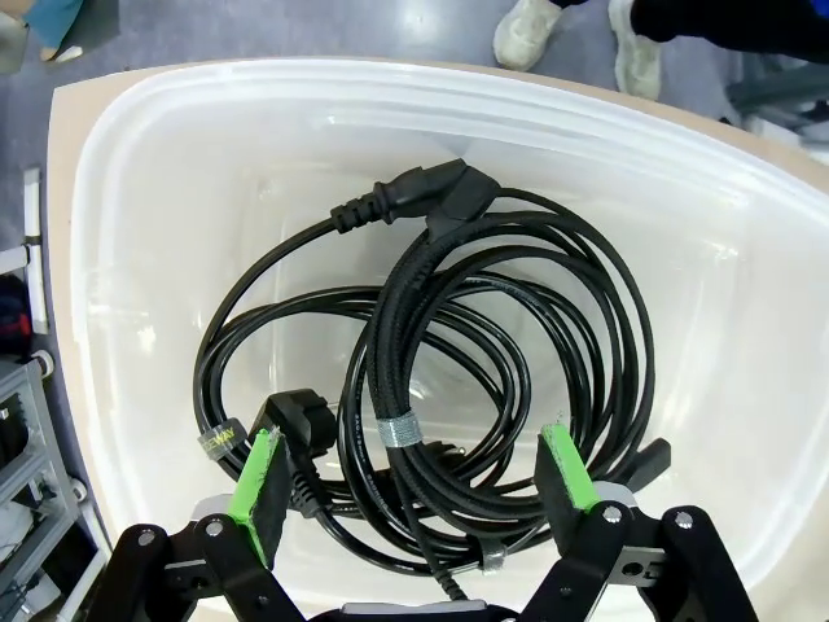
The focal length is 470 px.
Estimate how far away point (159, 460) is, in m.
0.180
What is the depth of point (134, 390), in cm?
16.2
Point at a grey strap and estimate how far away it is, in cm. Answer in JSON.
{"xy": [402, 430], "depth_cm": 17.3}
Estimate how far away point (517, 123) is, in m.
0.131
